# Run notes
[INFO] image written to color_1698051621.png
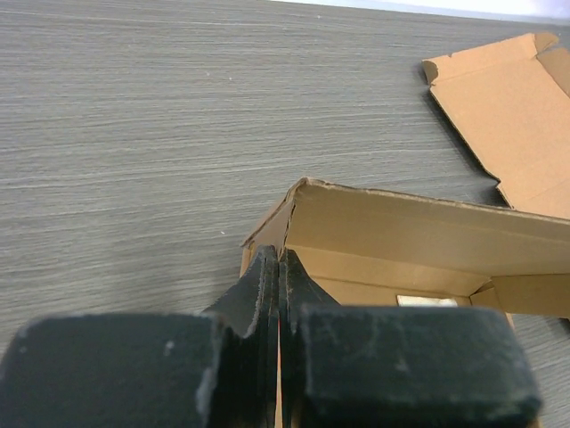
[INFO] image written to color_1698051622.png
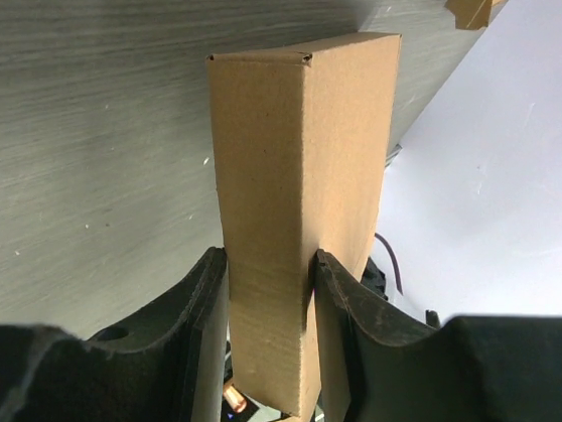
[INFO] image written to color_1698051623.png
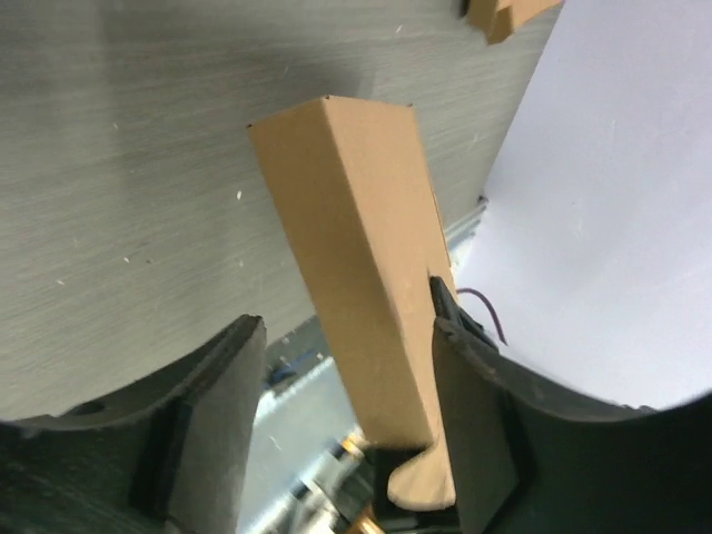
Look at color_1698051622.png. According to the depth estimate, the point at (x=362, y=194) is two hundred thirty millimetres from the camera.
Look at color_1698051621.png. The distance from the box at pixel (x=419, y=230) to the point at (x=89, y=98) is two hundred seventy-five millimetres.
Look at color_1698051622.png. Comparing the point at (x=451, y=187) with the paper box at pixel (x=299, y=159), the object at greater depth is the point at (x=451, y=187).
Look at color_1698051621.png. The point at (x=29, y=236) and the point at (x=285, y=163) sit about one hundred ninety-eight millimetres from each other.
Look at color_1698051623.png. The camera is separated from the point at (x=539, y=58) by five hundred ninety-six millimetres.
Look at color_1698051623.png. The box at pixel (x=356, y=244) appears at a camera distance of one hundred fifty-seven millimetres.
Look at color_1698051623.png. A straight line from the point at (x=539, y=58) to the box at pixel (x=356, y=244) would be five hundred seventy-eight millimetres long.
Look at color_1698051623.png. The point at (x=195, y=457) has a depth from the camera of eighty-four millimetres.
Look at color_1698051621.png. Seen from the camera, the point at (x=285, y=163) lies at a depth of three hundred eight millimetres.
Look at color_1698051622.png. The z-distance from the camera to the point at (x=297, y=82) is ninety-seven millimetres.
